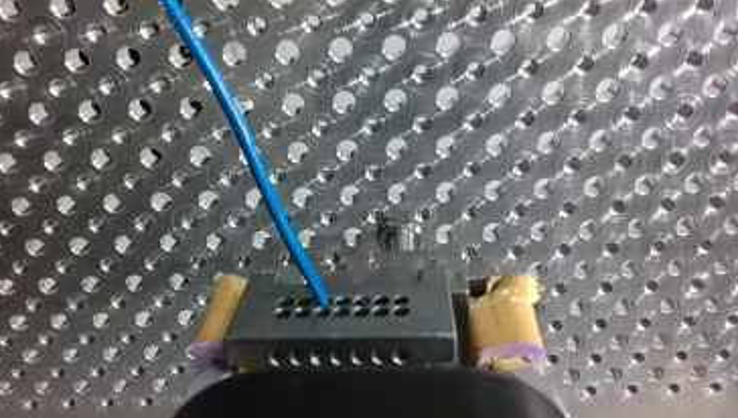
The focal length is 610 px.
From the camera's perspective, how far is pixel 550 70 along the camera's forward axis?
0.220 metres

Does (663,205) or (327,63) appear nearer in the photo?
(327,63)

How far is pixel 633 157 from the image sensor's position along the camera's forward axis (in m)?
0.234

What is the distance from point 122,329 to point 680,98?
9.75 inches

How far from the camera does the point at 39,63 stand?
221 mm

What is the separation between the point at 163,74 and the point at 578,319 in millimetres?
199

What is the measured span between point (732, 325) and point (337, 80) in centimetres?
20.1

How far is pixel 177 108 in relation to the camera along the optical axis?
0.228 meters

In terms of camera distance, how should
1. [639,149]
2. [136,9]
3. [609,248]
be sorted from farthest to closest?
[609,248] → [639,149] → [136,9]

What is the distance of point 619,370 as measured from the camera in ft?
0.925

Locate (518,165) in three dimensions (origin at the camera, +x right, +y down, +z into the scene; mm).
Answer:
(58, -17, 236)

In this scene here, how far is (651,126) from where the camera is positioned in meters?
0.228

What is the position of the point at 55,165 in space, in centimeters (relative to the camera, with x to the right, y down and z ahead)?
(-12.3, -1.7, 23.9)

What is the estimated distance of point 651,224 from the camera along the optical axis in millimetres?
247

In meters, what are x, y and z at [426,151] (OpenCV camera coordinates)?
(0.022, -0.022, 0.234)

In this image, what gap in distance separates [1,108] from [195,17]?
0.084 meters

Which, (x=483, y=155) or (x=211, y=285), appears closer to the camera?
(x=483, y=155)

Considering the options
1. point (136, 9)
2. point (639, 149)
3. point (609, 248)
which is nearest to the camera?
point (136, 9)

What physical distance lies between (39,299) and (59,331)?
1.8 centimetres

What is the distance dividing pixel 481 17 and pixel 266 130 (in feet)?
0.288

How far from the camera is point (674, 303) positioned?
0.265 meters

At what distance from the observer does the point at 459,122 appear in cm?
22.9

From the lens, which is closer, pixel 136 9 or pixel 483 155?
pixel 136 9
